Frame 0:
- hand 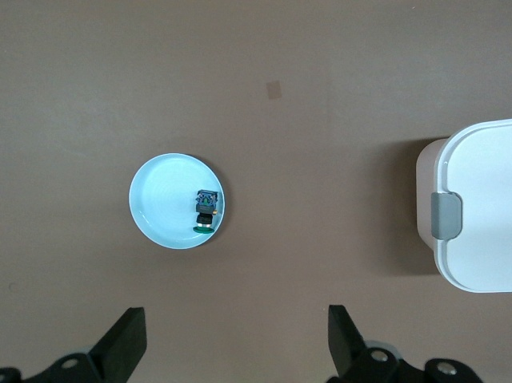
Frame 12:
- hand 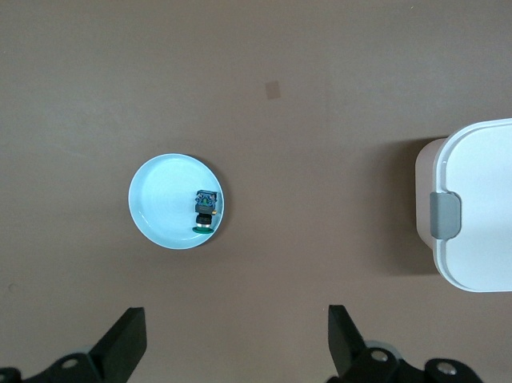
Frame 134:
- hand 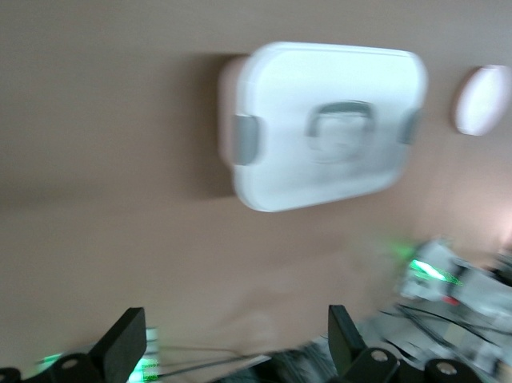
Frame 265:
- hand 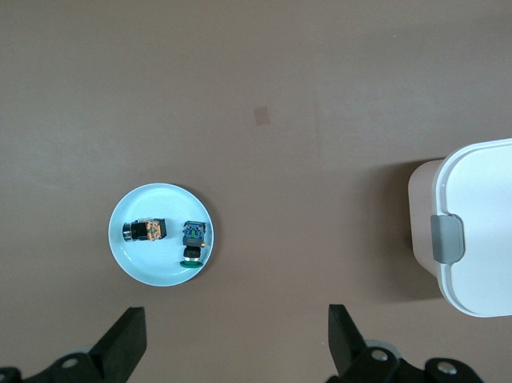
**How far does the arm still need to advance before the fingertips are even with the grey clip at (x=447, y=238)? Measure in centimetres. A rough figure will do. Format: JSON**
{"result_cm": 24}

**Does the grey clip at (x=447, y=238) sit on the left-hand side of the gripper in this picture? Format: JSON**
{"result": false}

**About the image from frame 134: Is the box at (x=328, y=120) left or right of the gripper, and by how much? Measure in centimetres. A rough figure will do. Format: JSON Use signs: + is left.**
{"left_cm": -11}

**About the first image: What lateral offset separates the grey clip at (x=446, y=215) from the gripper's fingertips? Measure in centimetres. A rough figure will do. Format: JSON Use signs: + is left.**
{"left_cm": -26}

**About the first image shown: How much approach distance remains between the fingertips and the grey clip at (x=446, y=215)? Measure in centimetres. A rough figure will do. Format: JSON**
{"result_cm": 25}

